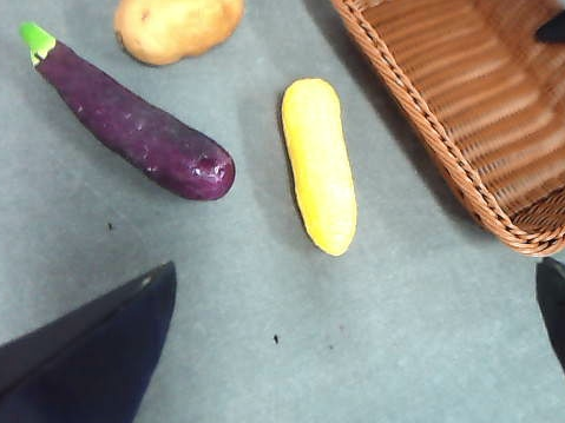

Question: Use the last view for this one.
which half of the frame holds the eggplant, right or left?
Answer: left

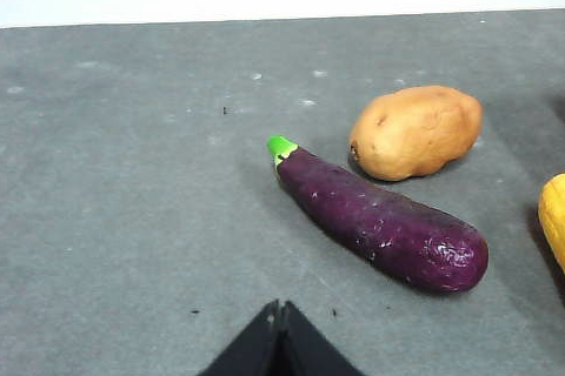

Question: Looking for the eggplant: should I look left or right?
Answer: right

